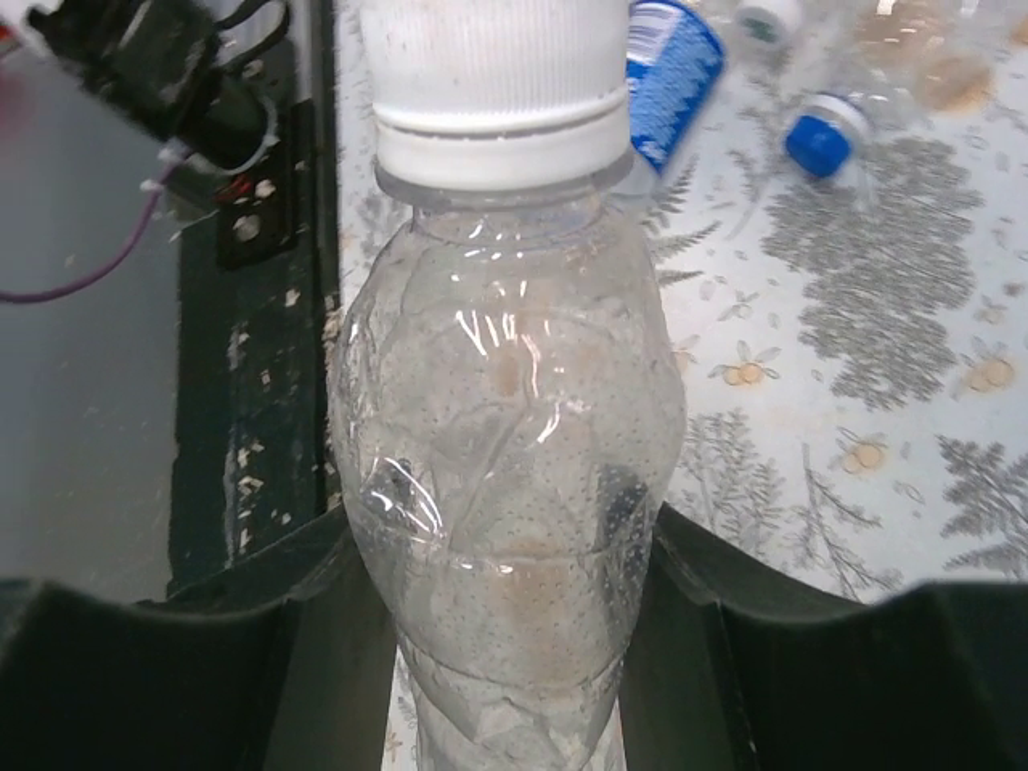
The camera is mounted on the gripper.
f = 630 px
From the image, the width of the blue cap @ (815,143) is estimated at 2.8cm.
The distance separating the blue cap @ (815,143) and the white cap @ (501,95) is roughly 27.1cm.
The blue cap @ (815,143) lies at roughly 28.1cm from the camera.
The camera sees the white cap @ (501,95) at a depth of 6.3cm.
